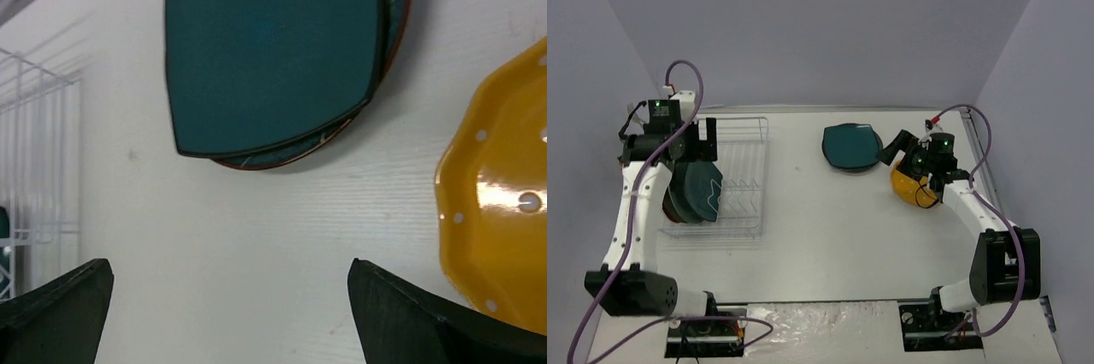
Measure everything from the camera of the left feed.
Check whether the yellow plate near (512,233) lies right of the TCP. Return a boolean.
True
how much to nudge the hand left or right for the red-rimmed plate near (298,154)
Right by 47 millimeters.
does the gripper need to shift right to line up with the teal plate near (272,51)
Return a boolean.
True
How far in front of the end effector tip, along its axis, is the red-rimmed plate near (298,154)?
125 millimeters.
